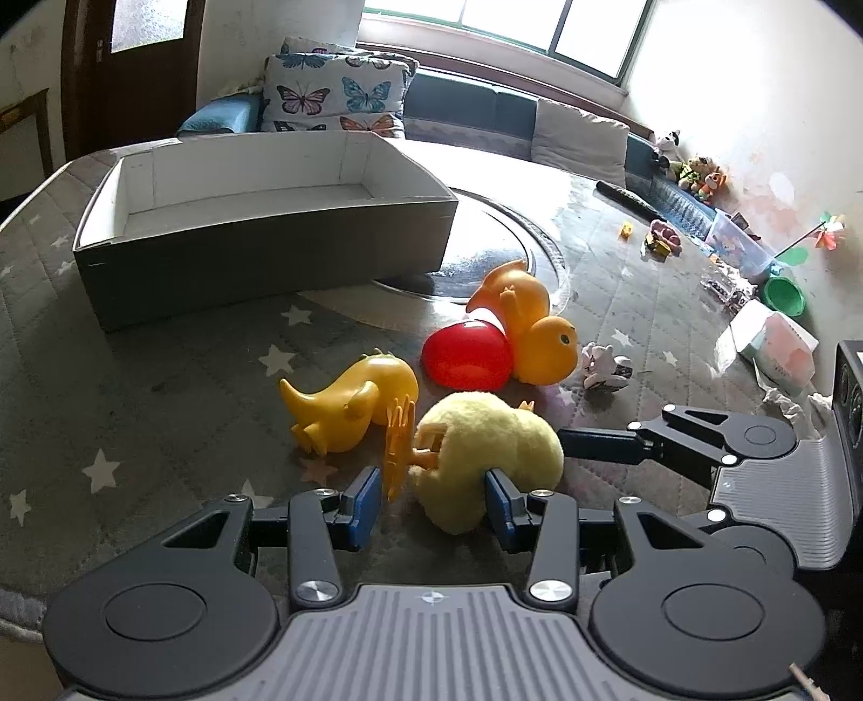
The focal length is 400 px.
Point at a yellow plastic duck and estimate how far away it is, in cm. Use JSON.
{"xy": [351, 401], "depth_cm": 18.7}
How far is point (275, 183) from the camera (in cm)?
36.0
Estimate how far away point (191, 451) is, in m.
0.176
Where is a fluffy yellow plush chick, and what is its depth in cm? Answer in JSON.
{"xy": [484, 458], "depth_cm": 14.9}
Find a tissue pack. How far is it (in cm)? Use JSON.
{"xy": [778, 345], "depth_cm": 35.2}
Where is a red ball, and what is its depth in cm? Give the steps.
Position in the image: (467, 361)
Opposite edges: (433, 381), (506, 336)
Span in pixels = sqrt((506 - 433)^2 + (381 - 336)^2) = 86 px
Actual span ≈ 5.5 cm
Distance from the camera = focal length * actual span / span in pixels = 400 * 5.5 / 86 = 25.6 cm
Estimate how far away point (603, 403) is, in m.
0.270
